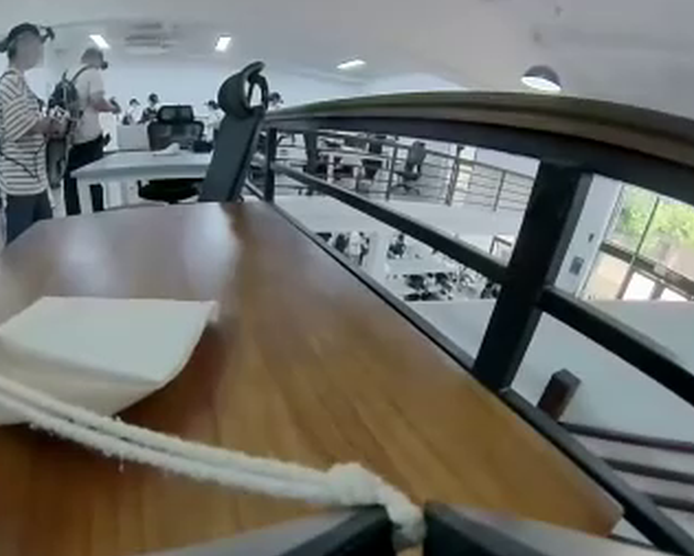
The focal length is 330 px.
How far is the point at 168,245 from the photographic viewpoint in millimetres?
547

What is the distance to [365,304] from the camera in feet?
1.324

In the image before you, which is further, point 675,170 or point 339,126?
point 339,126

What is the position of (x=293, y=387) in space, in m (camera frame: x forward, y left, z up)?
(0.256, 0.045, -0.086)

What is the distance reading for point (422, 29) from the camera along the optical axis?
4076 mm

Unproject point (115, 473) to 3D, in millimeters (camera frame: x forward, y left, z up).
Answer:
(165, 147, -111)

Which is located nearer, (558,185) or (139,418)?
(139,418)

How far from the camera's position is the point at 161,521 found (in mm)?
142

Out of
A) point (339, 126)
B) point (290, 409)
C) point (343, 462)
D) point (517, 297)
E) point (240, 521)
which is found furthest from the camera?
point (339, 126)

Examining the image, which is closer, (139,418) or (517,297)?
(139,418)

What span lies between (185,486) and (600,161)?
44.6 centimetres

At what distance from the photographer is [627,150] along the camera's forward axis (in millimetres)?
255

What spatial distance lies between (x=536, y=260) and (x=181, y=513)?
0.415 metres

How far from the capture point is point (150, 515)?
0.144 meters

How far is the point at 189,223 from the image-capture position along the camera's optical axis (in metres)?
0.683

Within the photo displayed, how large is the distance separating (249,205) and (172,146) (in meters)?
1.723

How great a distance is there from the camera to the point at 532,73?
344.2 cm

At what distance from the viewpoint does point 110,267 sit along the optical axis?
444mm

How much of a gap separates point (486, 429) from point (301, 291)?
27.9 cm

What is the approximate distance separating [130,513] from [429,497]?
6.87 inches

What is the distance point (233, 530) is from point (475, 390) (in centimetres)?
21.9

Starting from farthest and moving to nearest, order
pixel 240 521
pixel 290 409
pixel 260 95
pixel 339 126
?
pixel 260 95 > pixel 339 126 > pixel 290 409 > pixel 240 521

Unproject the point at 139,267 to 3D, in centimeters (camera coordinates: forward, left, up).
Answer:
(45.1, 29.4, 2.3)
